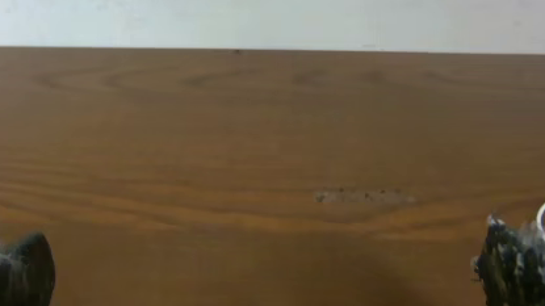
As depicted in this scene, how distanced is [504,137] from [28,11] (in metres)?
0.63

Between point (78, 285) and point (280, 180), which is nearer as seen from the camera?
point (78, 285)

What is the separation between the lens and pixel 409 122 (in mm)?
442

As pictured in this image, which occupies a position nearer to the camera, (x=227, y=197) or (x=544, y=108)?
(x=227, y=197)

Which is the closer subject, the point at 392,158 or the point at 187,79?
the point at 392,158

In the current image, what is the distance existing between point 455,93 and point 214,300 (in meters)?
0.36

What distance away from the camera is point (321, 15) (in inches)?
22.46

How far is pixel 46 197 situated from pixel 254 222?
17.5 cm

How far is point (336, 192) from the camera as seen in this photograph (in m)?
0.36

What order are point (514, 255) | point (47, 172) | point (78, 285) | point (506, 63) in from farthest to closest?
point (506, 63)
point (47, 172)
point (78, 285)
point (514, 255)

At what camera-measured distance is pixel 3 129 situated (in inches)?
16.83

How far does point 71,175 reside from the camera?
37.1 centimetres

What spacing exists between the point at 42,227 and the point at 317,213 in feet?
0.69

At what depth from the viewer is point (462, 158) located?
0.39 metres

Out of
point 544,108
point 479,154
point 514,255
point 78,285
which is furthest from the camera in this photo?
point 544,108

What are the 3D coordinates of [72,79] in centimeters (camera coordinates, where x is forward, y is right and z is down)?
(51.7, -25.0, -9.2)

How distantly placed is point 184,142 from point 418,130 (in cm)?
23.2

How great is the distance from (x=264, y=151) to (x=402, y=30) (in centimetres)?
30.5

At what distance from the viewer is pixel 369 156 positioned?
395mm

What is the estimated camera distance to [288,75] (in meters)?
0.53

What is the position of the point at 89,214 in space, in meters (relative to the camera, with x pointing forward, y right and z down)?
(0.333, -0.144, 0.048)

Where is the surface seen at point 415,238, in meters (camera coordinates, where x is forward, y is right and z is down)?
(0.319, 0.104, 0.062)

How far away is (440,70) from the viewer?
0.54 meters
